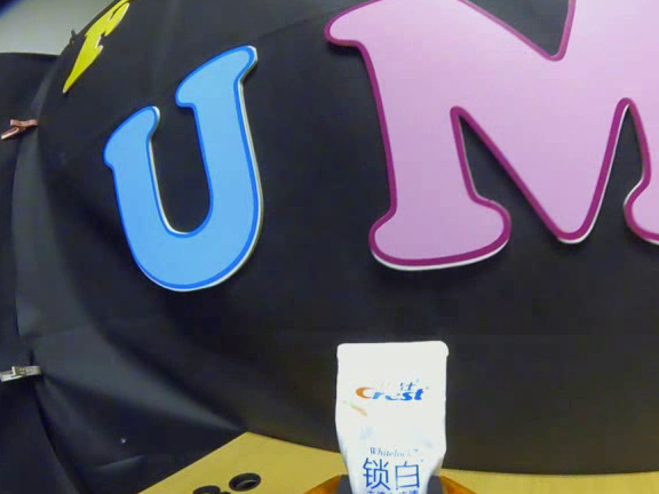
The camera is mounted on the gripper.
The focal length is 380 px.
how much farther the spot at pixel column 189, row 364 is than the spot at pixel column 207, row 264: 9.2 centimetres
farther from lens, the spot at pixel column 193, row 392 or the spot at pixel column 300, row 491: the spot at pixel column 193, row 392
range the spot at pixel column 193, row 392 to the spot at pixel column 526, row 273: 56.1 centimetres
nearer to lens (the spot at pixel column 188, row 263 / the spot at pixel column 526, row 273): the spot at pixel column 526, row 273
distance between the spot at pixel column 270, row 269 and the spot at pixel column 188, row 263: 13.4 centimetres
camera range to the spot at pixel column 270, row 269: 41.2 centimetres
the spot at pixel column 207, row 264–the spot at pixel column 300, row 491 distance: 37.7 centimetres
